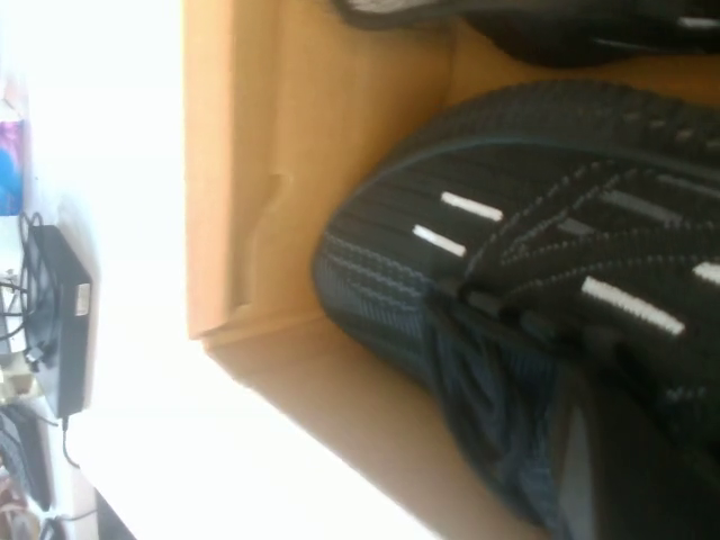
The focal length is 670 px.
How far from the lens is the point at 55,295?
65.5 centimetres

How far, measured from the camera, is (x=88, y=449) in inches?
30.48

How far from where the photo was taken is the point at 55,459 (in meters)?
0.887

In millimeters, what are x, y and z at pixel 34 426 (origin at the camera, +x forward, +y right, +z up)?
(900, -416, -197)

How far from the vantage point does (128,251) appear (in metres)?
0.606

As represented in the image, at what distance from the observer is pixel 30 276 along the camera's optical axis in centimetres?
70.9

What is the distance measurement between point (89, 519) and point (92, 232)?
1.444 ft

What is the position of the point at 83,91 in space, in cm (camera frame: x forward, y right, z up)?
(63.0, -24.6, 17.2)

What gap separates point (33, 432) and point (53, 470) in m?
0.058

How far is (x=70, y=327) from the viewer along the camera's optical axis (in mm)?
672

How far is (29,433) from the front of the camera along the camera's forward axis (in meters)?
0.897

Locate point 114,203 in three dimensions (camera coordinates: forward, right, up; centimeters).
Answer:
(61.5, -21.3, 6.7)

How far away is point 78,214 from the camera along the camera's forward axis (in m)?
0.688

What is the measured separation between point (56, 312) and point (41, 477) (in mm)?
381

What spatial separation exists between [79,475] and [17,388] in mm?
140

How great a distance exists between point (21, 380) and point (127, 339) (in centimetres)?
23.2

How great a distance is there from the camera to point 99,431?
0.737 meters
